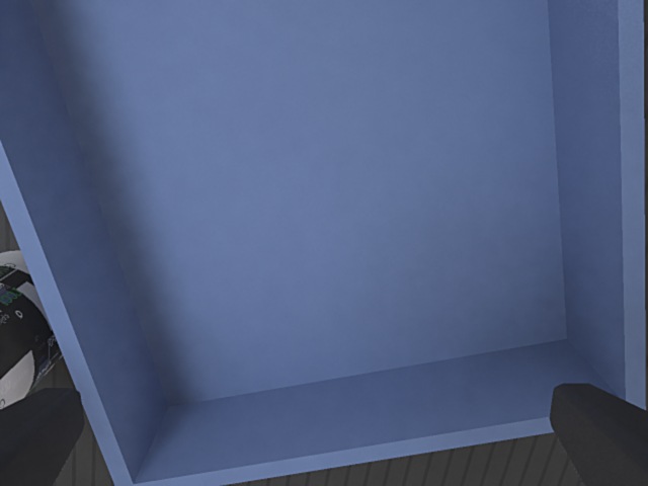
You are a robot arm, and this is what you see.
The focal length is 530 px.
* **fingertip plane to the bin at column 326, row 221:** 151 millimeters
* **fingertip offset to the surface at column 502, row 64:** right 78 millimeters; up 64 millimeters; forward 148 millimeters
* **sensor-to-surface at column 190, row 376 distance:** 267 millimeters
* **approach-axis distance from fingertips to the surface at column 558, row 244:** 150 millimeters
